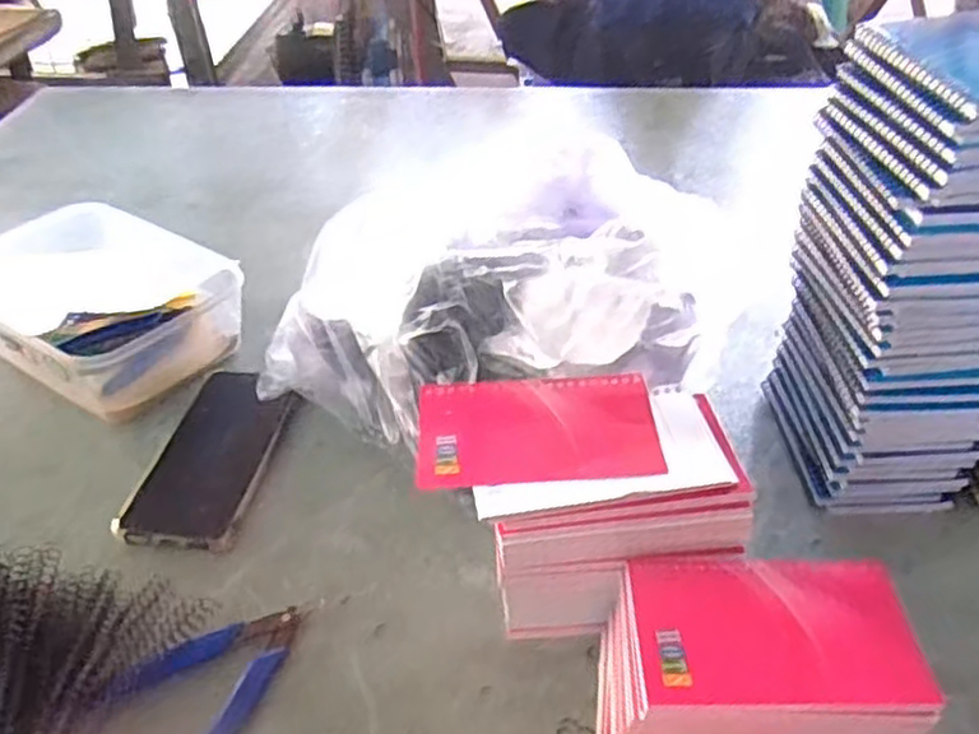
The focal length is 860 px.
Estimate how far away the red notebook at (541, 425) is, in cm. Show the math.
Opposite edges: (417, 439), (655, 423)
Physical size across the line of sight ≈ 13.1 cm
Apparent size = √((655 − 417)² + (439 − 423)²) = 239 px
Distance from the camera = focal length × physical size / apparent size = 860 × 13.1 / 239 = 47.1 cm
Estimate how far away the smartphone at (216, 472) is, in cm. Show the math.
Opposite edges: (255, 373), (140, 545)
Physical size across the line of sight ≈ 14.6 cm
Apparent size = √((255 − 140)² + (545 − 373)²) = 207 px
Distance from the camera = focal length × physical size / apparent size = 860 × 14.6 / 207 = 60.7 cm
